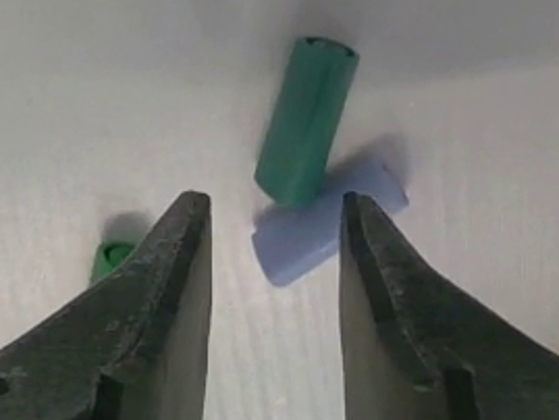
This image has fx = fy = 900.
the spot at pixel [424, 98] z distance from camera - 0.170m
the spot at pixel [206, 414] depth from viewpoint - 0.206m
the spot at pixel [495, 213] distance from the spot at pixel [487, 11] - 0.042m
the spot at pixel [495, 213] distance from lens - 0.181m
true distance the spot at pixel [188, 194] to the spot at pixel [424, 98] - 0.051m
